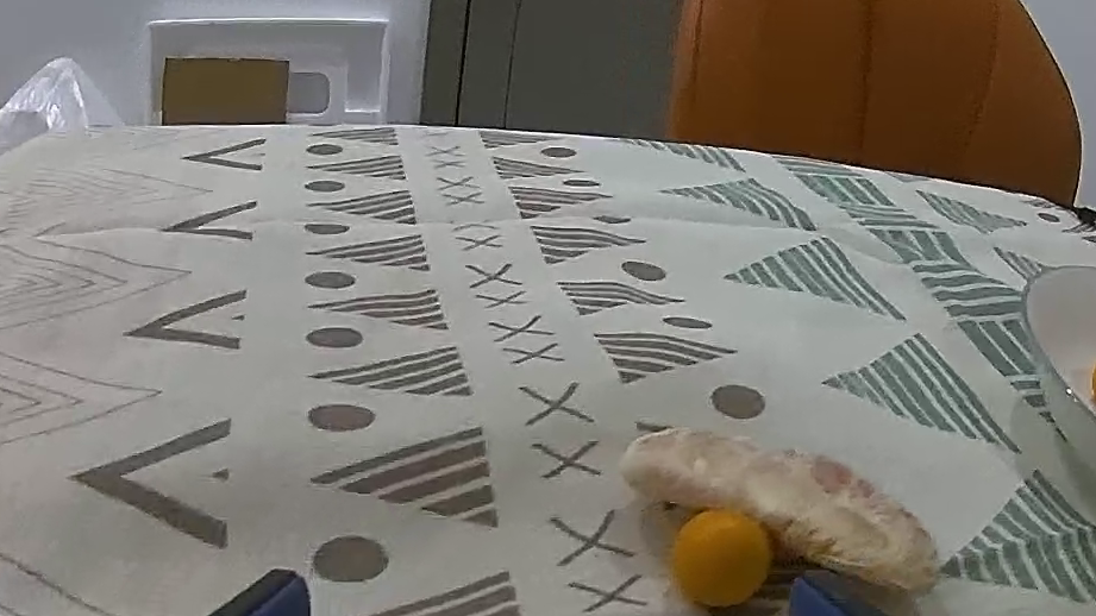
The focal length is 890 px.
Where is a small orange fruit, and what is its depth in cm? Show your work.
Position in the image: (722, 553)
Edge pixels: (672, 547), (768, 571)
Span in pixels = √((768 - 672)² + (571 - 547)²) = 99 px
Physical span ≈ 2.5 cm
Depth = focal length · physical span / span in pixels = 890 · 2.5 / 99 = 22.5 cm
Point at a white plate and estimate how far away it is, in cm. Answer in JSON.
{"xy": [1079, 312], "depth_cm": 33.3}
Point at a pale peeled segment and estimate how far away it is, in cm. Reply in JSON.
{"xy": [821, 510], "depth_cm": 21.8}
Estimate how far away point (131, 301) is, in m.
0.294
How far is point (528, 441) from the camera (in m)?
0.250
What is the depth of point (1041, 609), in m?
0.222
